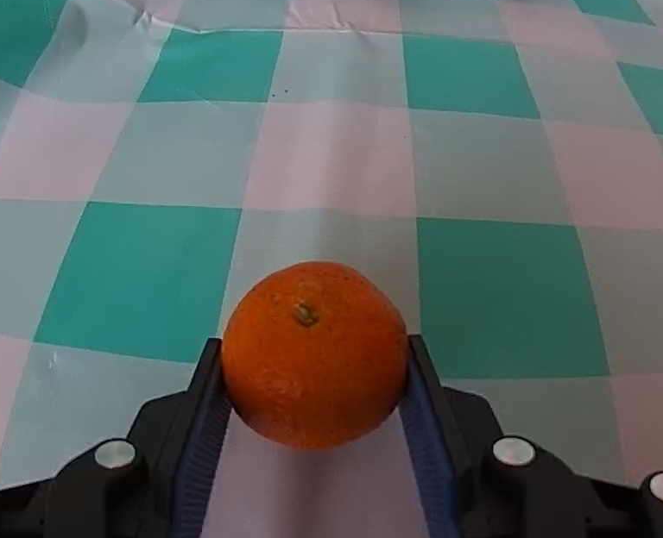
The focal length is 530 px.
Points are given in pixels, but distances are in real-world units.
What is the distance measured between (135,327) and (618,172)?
182 millimetres

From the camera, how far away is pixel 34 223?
167mm

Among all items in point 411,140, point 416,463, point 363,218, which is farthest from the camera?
point 411,140

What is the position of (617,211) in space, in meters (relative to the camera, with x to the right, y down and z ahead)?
(0.104, -0.019, 0.173)

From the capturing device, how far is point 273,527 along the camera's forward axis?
11.6 cm

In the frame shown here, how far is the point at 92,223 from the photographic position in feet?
0.548

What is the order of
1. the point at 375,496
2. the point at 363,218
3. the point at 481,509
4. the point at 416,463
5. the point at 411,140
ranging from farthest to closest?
the point at 411,140
the point at 363,218
the point at 375,496
the point at 416,463
the point at 481,509

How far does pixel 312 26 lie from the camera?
0.240 metres

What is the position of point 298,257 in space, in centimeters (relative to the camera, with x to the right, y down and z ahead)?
(-1.0, -0.3, 16.0)

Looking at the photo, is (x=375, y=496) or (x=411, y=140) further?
(x=411, y=140)

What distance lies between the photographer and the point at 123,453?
7.9 centimetres

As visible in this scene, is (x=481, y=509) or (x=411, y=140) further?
(x=411, y=140)

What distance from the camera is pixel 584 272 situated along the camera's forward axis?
15.8 centimetres

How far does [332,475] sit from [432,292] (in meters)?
0.061

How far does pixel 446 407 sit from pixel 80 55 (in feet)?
0.701

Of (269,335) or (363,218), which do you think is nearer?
(269,335)

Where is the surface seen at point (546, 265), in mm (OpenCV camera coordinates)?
(69, 0, 160)

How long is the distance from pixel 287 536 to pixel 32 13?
215mm

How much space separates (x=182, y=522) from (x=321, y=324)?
0.046 m

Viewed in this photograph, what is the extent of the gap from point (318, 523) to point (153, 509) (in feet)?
0.181

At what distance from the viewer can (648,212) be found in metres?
0.173

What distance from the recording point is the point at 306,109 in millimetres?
201

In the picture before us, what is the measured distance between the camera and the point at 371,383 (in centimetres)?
10.3
